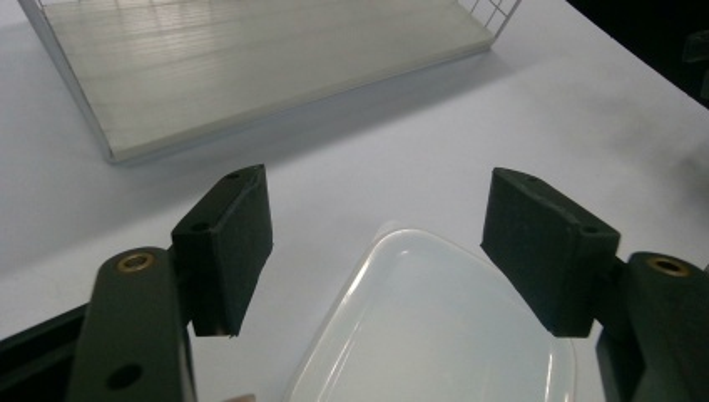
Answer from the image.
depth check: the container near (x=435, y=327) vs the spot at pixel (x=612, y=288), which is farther the container near (x=435, y=327)
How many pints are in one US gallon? Eight pints
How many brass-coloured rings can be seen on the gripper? Two
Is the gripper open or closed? Open
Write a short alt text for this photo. A robot gripper's dark fingers above a white surface with a clear plastic container and a wire-sided rack or tray.
